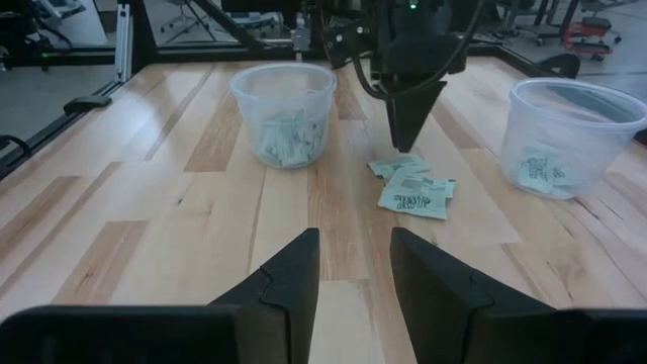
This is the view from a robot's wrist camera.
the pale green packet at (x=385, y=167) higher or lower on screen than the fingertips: higher
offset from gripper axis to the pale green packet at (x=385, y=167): 5.5 centimeters to the right; 5.4 centimeters down
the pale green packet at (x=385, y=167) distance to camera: 35.7 centimeters
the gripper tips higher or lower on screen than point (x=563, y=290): higher
